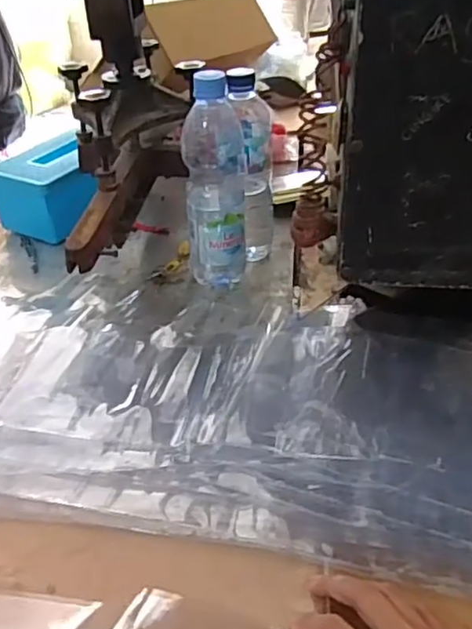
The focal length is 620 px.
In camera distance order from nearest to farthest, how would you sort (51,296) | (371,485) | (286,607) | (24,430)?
(286,607), (371,485), (24,430), (51,296)

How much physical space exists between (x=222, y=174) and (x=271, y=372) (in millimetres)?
250

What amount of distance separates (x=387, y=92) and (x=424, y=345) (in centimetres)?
24.9

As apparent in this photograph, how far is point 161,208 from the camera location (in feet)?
3.076

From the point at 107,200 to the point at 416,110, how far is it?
351mm

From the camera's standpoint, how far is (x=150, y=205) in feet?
3.056

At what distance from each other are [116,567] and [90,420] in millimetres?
137

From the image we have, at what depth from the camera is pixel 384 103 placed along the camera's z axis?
428 millimetres

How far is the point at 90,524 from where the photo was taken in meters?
0.466

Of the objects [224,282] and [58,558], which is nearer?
[58,558]

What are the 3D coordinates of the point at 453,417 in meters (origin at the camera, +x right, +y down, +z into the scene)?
(0.173, 0.081, 0.515)

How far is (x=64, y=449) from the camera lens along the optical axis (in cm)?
51.6

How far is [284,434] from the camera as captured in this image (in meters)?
0.508

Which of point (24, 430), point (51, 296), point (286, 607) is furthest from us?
point (51, 296)

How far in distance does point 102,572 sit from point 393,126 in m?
0.373

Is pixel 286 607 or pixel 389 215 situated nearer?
pixel 286 607

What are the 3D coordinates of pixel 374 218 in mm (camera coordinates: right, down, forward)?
(107, -75, 482)

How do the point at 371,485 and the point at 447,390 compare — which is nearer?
the point at 371,485

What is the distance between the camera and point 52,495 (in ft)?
1.579

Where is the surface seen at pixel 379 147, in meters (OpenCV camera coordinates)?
(0.104, -0.122, 0.448)

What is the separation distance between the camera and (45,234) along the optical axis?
2.651 ft

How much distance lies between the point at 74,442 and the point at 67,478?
3.6 cm

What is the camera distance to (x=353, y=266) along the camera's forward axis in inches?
20.00
